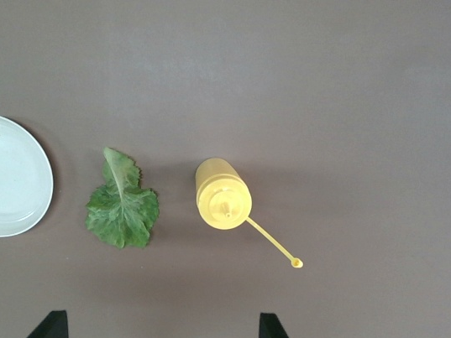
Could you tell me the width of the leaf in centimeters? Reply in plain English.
Close to 11.1 centimeters.
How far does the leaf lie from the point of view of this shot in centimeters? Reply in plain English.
Estimated at 52.6 centimeters.
